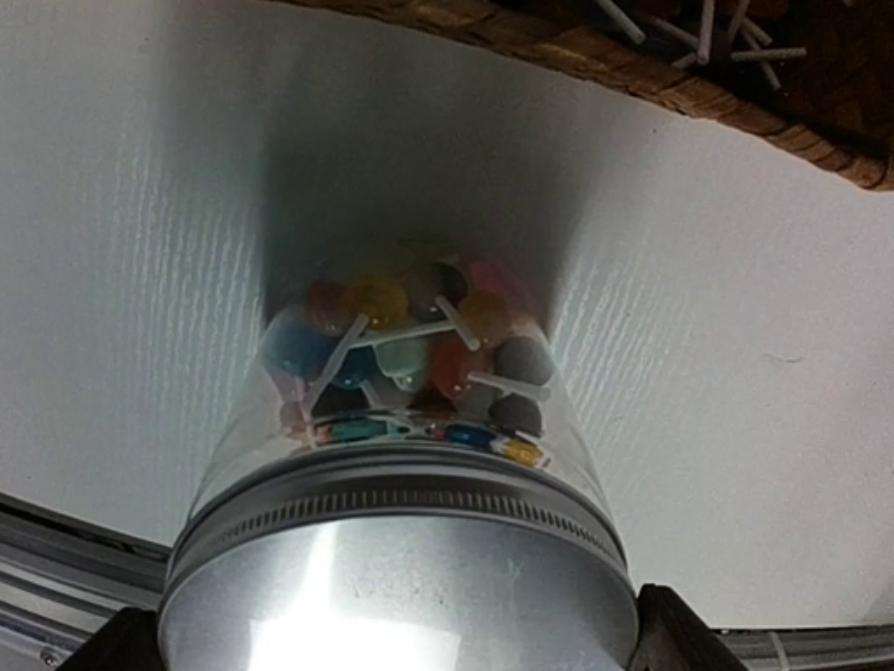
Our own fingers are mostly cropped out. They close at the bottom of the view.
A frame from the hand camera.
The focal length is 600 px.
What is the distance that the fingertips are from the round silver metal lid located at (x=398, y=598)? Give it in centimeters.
Approximately 1.8 cm
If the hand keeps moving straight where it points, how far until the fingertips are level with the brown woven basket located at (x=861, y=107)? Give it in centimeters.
Approximately 3.6 cm
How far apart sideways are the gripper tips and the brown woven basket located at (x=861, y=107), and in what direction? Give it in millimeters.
Right by 96 mm
